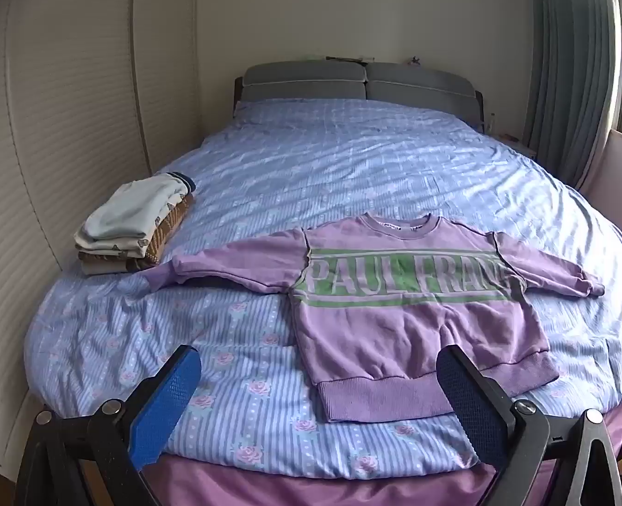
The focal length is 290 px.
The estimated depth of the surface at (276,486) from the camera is 18.1 centimetres.
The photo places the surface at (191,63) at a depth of 182.1 centimetres.
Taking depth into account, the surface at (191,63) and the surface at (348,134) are 171.6 centimetres apart.
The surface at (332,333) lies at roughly 35.2 centimetres from the camera.
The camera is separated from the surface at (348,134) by 113.3 centimetres.
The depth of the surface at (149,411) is 6.3 centimetres.
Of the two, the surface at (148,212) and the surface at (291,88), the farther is the surface at (291,88).
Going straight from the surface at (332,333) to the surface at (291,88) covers 192.3 centimetres.
